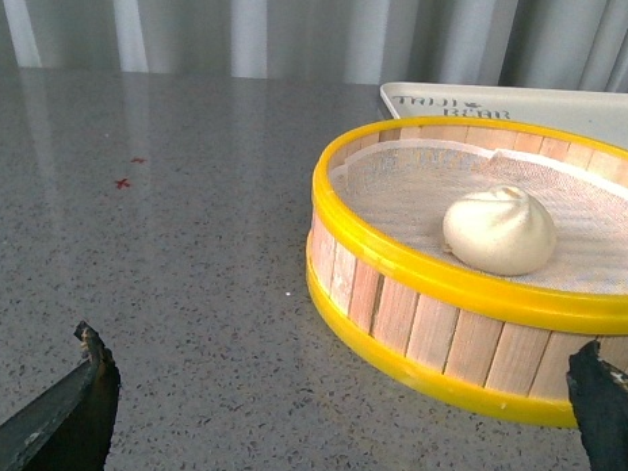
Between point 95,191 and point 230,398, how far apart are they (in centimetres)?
23.3

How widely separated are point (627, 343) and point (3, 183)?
0.413 meters

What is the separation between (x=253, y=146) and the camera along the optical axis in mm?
498

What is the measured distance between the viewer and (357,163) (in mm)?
357

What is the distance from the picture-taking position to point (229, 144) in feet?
1.644

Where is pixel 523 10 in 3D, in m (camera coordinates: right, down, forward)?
(0.268, -0.289, 0.715)

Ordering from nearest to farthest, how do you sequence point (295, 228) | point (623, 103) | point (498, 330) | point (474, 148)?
point (498, 330) → point (295, 228) → point (474, 148) → point (623, 103)

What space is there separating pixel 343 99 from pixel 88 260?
16.69 inches

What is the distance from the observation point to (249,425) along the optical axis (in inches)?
8.81

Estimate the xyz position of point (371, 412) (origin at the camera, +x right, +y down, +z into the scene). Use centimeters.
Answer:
(2.5, 7.8, 23.5)

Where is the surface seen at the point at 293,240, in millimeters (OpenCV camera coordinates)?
(-14, 3, 357)

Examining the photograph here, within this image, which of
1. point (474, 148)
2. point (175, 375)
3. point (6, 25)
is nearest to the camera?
point (175, 375)

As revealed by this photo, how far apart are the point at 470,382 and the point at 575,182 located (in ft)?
0.687

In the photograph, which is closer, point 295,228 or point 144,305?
point 144,305

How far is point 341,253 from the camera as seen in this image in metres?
0.258

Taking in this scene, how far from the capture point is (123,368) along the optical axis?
24.6 centimetres

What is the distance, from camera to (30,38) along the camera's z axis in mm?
667

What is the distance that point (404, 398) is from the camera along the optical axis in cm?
24.4

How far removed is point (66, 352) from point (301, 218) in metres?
0.184

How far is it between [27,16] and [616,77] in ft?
2.474

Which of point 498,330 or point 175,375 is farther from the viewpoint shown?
point 175,375

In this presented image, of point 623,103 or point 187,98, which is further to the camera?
point 623,103

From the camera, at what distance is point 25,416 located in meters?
0.075
